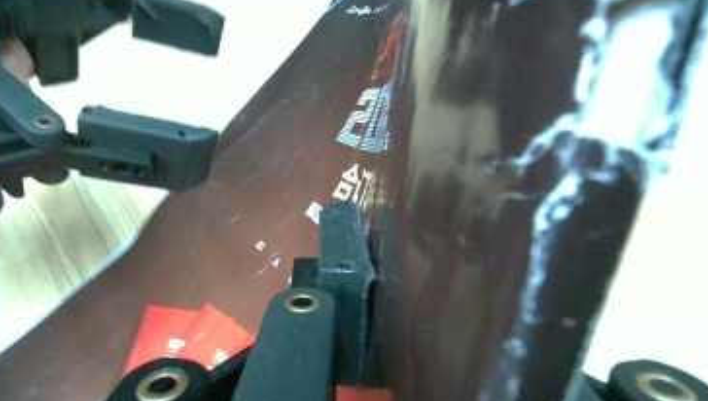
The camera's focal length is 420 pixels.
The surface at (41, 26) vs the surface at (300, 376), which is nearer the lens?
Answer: the surface at (300, 376)
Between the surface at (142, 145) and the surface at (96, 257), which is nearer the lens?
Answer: the surface at (142, 145)
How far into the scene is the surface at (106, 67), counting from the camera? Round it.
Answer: 31 centimetres
